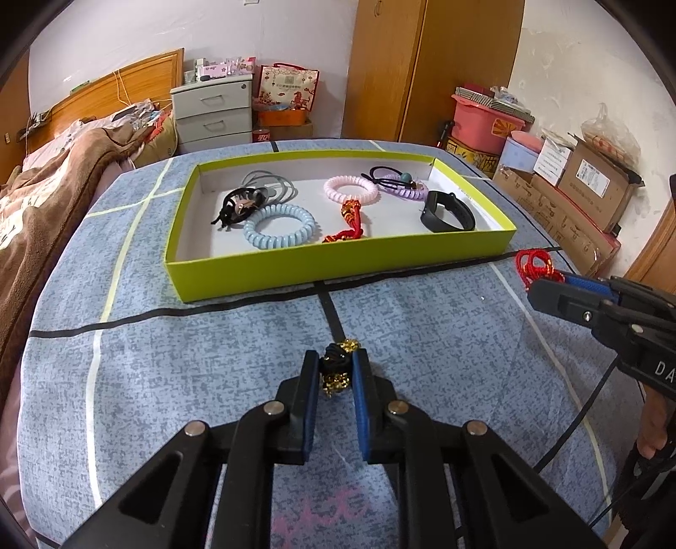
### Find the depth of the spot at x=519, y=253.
12.1 centimeters.

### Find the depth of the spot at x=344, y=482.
9.1 centimeters.

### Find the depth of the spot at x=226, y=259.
12.7 centimeters.

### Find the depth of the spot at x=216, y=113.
92.0 centimeters.

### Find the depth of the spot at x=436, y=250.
17.5 centimeters.

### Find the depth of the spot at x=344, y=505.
8.4 centimeters.

